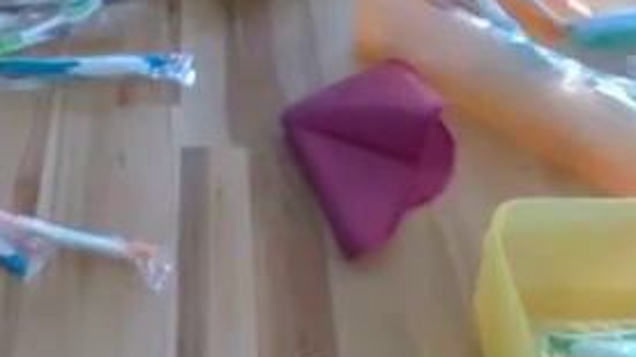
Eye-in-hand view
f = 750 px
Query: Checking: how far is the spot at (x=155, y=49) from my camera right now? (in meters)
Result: 0.549 meters
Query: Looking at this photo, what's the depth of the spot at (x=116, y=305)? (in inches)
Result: 15.8 inches
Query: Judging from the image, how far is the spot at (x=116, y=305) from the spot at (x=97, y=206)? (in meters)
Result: 0.074 meters
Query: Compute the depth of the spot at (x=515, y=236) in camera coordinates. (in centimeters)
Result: 40.7 centimeters
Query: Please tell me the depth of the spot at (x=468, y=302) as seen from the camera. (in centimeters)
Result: 43.2 centimeters
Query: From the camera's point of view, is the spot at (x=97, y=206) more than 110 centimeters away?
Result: no
